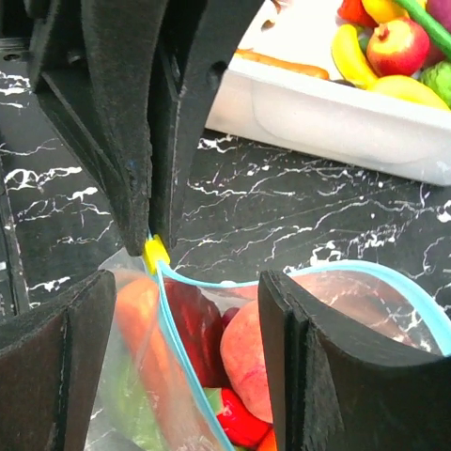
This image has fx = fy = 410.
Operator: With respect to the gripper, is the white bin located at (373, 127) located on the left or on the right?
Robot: Right
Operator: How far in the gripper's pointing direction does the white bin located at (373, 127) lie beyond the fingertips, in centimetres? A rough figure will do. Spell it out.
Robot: Twenty-seven centimetres
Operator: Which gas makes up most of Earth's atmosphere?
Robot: Nitrogen
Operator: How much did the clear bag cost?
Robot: The photo can't show what the bag cost.
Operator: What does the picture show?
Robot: Black gripper fingers are around a clear, blue-edged bag of toy-like produce on a dark marbled surface, with a white bin of more produce behind it.
